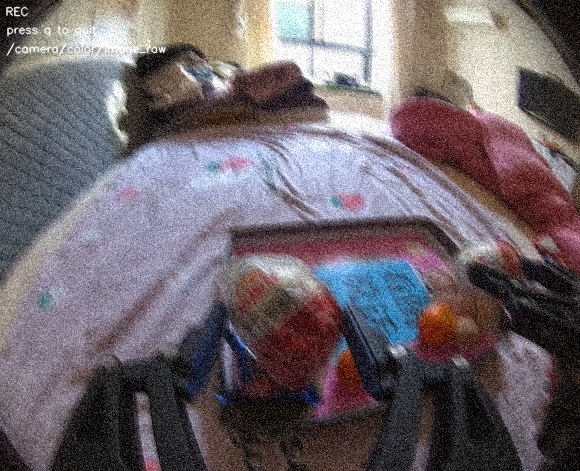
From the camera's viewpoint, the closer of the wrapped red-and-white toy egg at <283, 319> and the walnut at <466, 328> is the wrapped red-and-white toy egg.
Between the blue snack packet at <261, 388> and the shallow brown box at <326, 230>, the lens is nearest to the blue snack packet.
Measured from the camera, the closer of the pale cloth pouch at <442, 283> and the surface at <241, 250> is the pale cloth pouch at <442, 283>.
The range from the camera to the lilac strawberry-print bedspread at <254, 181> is 43.5 cm.
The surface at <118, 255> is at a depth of 27.2 cm.
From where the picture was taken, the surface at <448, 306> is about 18.2 cm away.
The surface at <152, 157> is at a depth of 59.8 cm.
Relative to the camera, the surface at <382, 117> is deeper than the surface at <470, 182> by 187.1 cm.
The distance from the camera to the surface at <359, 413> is 11.5 cm.
